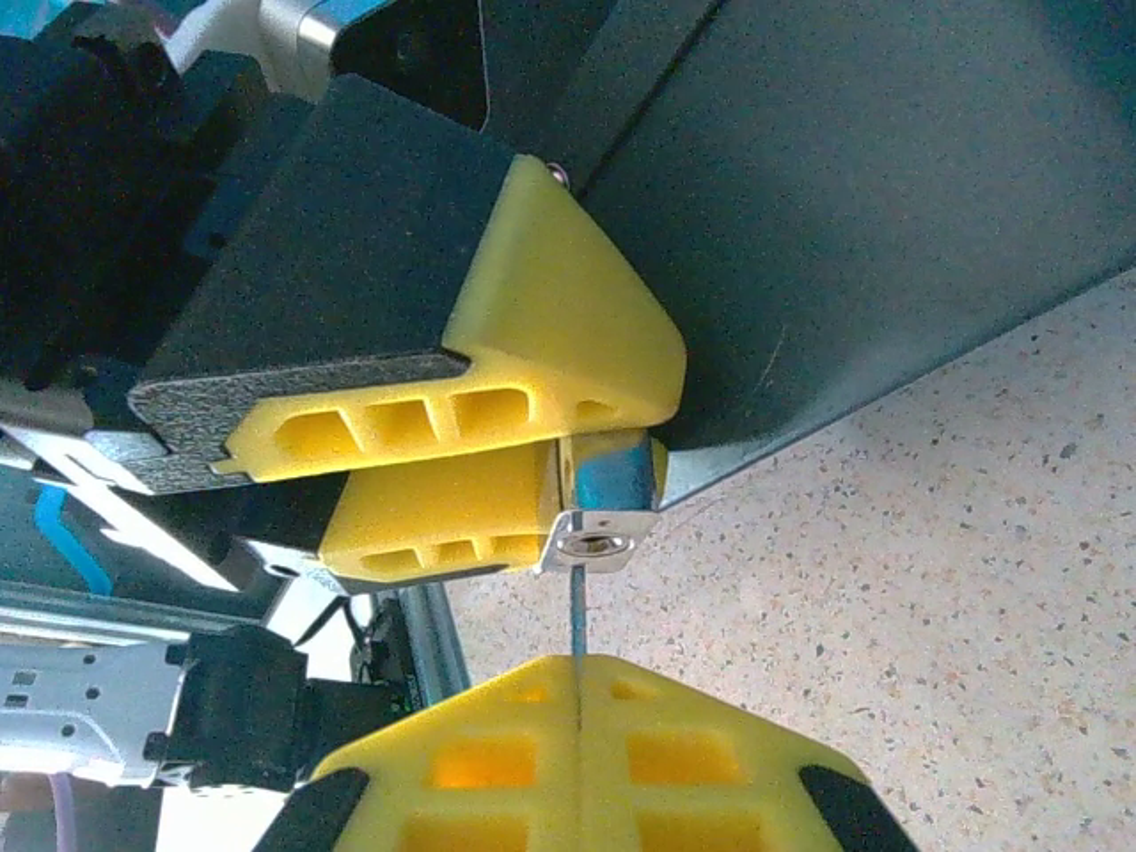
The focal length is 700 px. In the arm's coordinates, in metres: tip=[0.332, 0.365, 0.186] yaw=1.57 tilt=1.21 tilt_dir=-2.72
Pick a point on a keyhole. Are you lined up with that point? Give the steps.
Keyhole: pixel (600, 533)
Where the gripper would land, going straight down: (1053, 776)
Offset right in the image ~ -0.001 m
Offset up in the image ~ 0.025 m
Image right, in the arm's axes = (cos(yaw), sin(yaw)) = (cos(1.57), sin(1.57)) = (0.001, 1.000)
Image up, in the arm's axes = (-sin(yaw), cos(yaw)) = (-1.000, 0.001)
Move = offset right * image right + offset up * image up = -0.001 * (0.001, 1.000) + 0.025 * (-1.000, 0.001) = (-0.025, -0.001) m
Target = tip + move = (0.332, 0.365) + (-0.025, -0.001) = (0.307, 0.364) m
Distance to move = sqrt((-0.025)**2 + (-0.001)**2) = 0.025 m
Lined up (within 0.02 m)? 0.025 >= 0.02, so no
